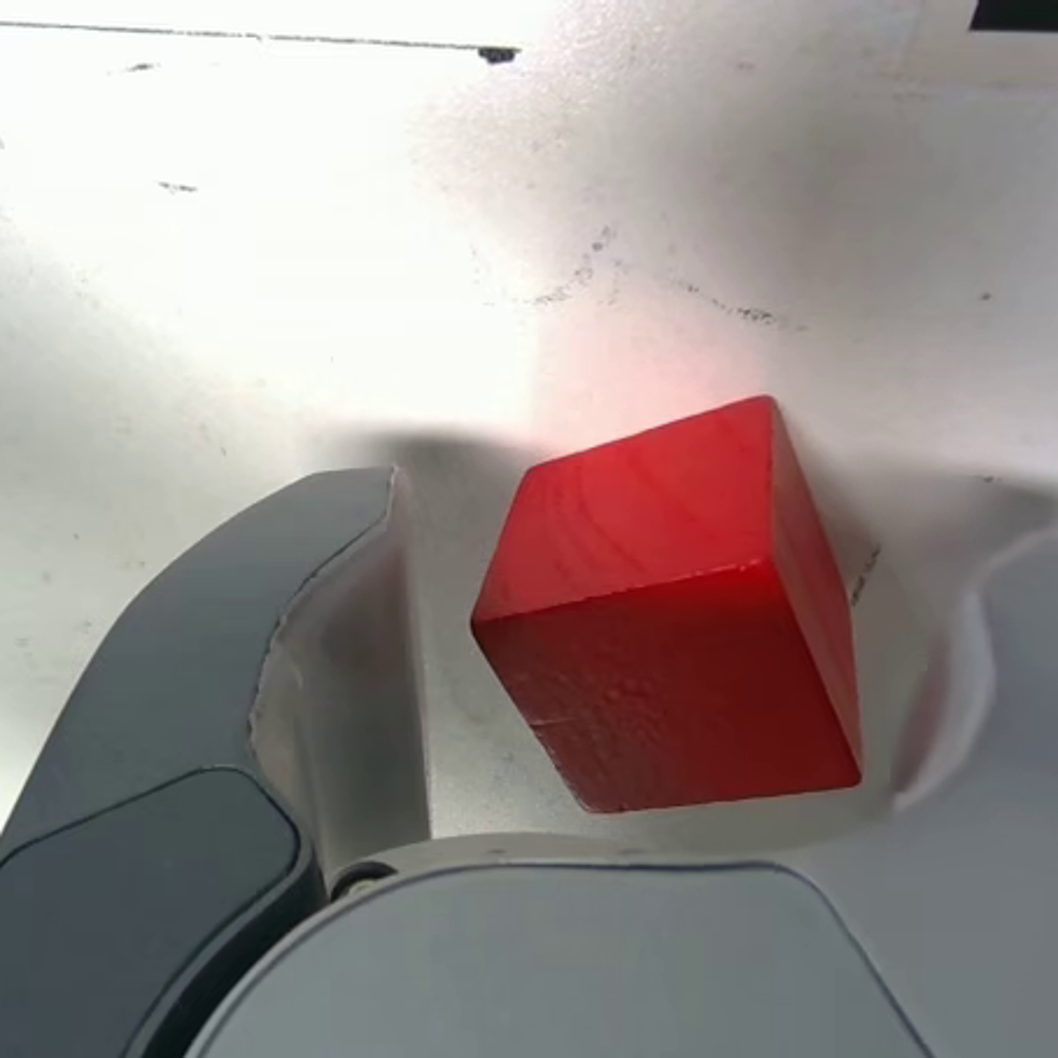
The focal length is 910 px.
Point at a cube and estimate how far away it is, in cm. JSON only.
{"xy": [676, 611], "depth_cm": 10.7}
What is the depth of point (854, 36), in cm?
10.3
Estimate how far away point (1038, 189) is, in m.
0.106
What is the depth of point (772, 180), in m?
0.114
